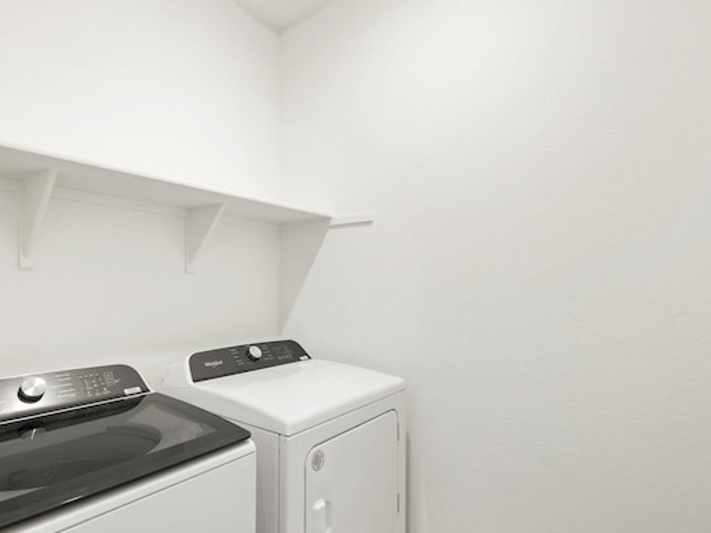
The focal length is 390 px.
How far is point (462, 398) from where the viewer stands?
1.61m

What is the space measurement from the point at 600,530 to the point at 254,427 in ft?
4.01

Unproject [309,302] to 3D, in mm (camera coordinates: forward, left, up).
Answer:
(2119, 254, -201)

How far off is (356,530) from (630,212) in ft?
4.66

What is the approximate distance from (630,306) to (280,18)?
2223 mm

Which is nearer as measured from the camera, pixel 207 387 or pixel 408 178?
pixel 207 387

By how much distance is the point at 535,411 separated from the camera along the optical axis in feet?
4.77

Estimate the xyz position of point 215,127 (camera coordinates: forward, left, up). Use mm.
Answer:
(1966, 694, 681)

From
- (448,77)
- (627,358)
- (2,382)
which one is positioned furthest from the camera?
(448,77)

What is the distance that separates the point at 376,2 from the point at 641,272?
168cm

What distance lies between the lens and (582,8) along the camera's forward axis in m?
1.46

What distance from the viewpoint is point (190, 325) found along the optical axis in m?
1.79

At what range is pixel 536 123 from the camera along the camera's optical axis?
153 cm

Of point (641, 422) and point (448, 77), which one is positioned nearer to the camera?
point (641, 422)

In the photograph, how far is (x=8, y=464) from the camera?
2.80 feet

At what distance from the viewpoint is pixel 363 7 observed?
6.66 ft

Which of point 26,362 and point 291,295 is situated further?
point 291,295

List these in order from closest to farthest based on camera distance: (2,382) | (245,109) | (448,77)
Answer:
(2,382) → (448,77) → (245,109)

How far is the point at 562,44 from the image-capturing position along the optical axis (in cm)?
149

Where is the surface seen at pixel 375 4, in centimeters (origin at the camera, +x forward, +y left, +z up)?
(199, -9, 126)

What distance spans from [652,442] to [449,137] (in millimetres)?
1333

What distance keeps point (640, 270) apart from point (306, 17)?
206 centimetres

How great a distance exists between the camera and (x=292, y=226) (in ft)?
7.30
